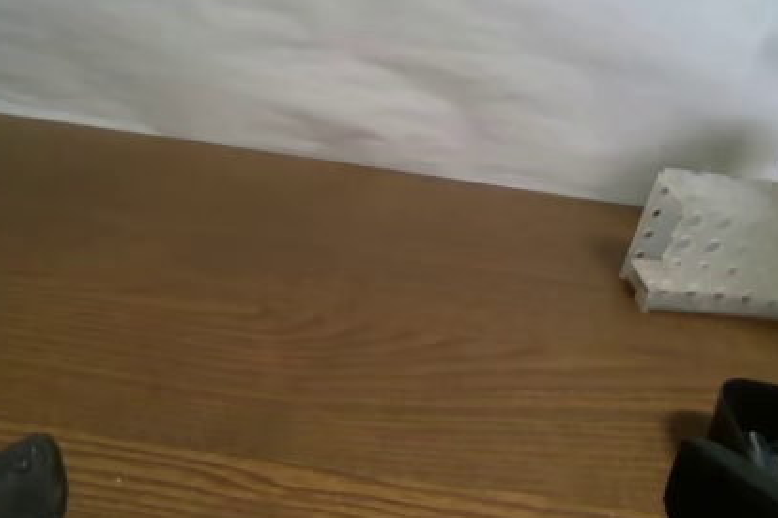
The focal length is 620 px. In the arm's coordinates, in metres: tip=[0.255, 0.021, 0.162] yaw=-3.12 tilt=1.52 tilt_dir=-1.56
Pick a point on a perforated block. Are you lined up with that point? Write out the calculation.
Perforated block: pixel (767, 245)
Where the gripper would land, going straight down: below the picture
Gap right in the picture ≈ 0.293 m
Gap up in the picture ≈ 0.321 m
Picture right, in the arm's axes = (cos(yaw), sin(yaw)) = (cos(-3.12), sin(-3.12)) = (-1.000, -0.022)
Picture up, in the arm's axes = (-sin(yaw), cos(yaw)) = (0.022, -1.000)
Move = gap right × picture right + gap up × picture up = 0.293 × (-1.000, -0.022) + 0.321 × (0.022, -1.000) = (-0.286, -0.327) m
Target = tip + move = (0.255, 0.021) + (-0.286, -0.327) = (-0.031, -0.306) m
Length of the move = √((-0.286)² + (-0.327)²) = 0.434 m
Lined up (within 0.02 m)? 0.434 ≥ 0.02, so no
